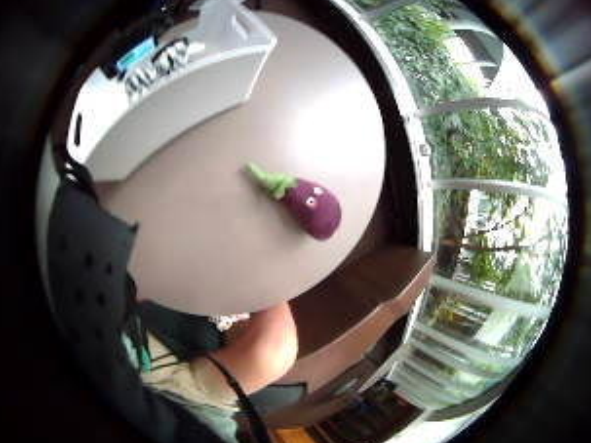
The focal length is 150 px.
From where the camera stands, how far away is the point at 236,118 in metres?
0.25

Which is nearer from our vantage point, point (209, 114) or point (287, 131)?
point (209, 114)

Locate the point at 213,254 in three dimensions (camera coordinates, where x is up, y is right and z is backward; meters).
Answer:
(-0.071, -0.170, -0.281)

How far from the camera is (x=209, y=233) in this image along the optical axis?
0.27 metres

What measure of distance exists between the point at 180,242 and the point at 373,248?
4.519 ft

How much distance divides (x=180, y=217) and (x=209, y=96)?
22.9 cm

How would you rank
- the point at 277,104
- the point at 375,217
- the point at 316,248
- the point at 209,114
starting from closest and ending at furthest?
the point at 209,114 → the point at 277,104 → the point at 316,248 → the point at 375,217

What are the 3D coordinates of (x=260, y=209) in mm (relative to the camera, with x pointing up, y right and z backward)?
(24, -73, -302)

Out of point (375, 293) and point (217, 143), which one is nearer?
point (217, 143)

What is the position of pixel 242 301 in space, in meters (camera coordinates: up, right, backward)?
(-0.194, -0.128, -0.322)

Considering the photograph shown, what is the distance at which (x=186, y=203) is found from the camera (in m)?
0.24

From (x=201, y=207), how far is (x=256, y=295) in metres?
0.23

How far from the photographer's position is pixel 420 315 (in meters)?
1.49

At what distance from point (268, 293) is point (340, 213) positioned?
0.845 feet

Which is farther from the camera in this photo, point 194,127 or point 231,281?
point 231,281

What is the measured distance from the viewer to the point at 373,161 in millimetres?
402

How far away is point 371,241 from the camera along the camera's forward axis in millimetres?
1207

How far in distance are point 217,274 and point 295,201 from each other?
0.749 ft

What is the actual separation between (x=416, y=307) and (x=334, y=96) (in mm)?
2343

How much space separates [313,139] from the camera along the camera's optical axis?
316 mm

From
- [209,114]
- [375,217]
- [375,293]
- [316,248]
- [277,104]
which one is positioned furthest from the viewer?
[375,217]

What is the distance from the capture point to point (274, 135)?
0.928 ft

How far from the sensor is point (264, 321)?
0.32m
